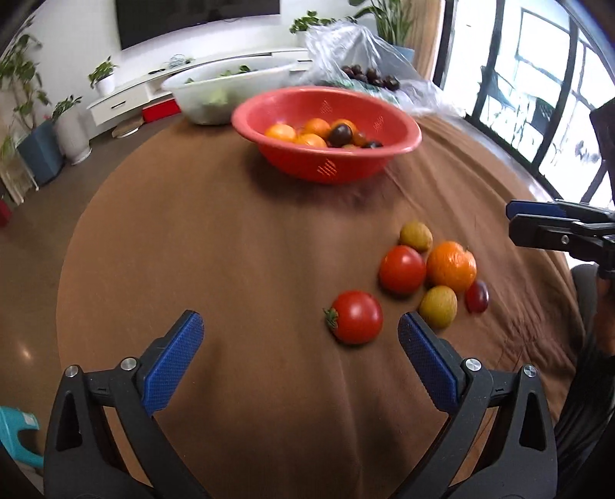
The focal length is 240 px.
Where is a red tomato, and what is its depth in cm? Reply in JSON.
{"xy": [355, 314], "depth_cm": 12.4}
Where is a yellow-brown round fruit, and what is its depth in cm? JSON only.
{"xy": [438, 304], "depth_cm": 12.8}
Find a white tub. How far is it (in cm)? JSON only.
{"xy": [208, 101], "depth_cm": 27.4}
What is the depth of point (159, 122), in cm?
149.7
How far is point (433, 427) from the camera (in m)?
0.097
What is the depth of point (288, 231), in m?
0.190
